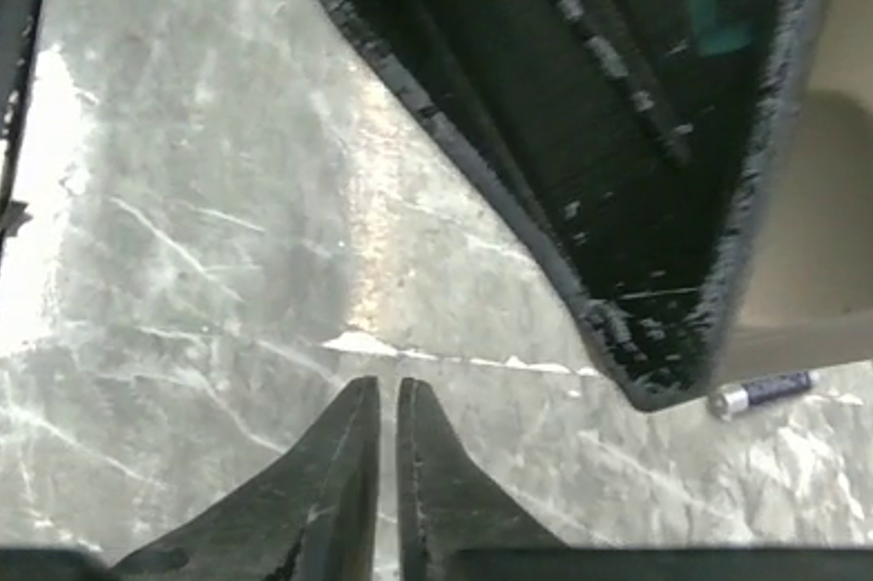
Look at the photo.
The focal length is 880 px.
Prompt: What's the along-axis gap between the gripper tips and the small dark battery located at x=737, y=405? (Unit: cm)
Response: ~9.3 cm

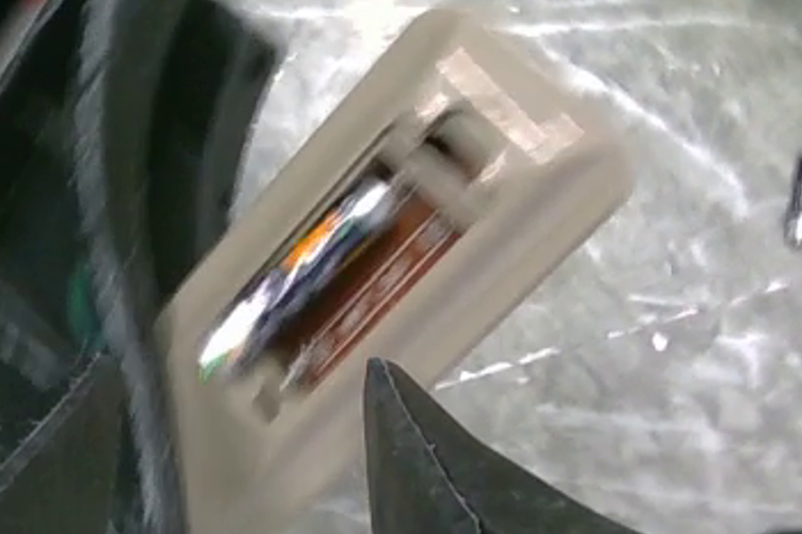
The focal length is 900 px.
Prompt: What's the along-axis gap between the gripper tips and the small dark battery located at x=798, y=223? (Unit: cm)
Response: ~18.5 cm

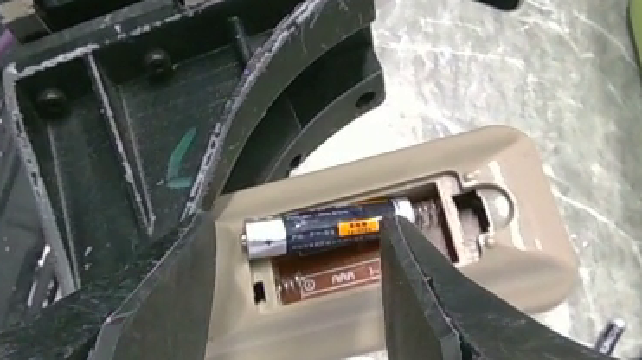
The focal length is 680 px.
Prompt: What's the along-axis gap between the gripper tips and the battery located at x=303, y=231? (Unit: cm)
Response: ~1.1 cm

